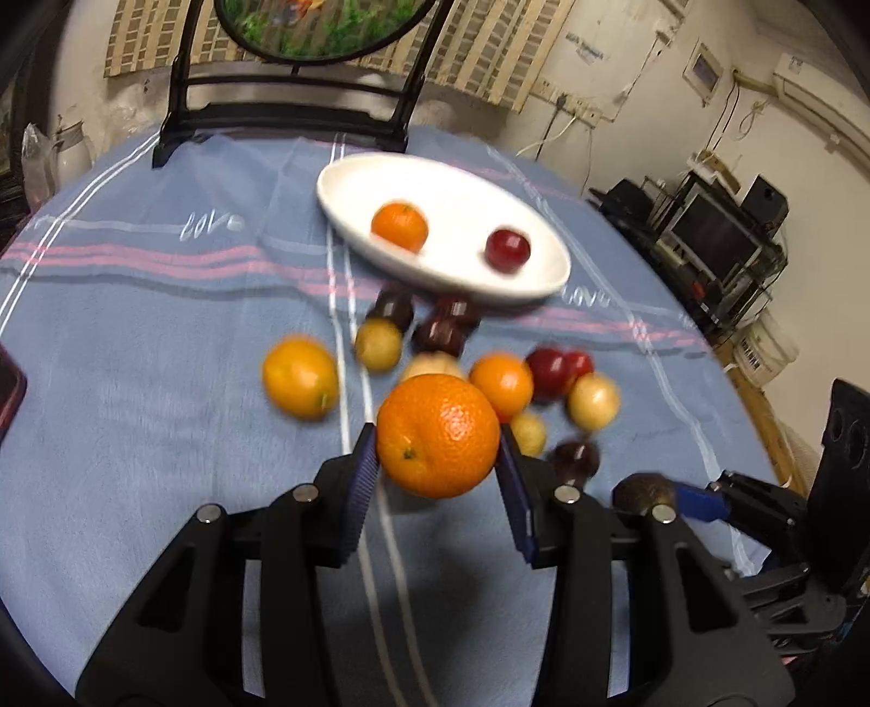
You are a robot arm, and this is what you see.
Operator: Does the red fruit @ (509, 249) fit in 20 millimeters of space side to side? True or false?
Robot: false
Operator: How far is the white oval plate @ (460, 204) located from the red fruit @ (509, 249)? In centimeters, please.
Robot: Around 13.0 centimeters.
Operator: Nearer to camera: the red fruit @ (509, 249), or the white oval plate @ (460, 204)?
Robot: The closer one is the red fruit.
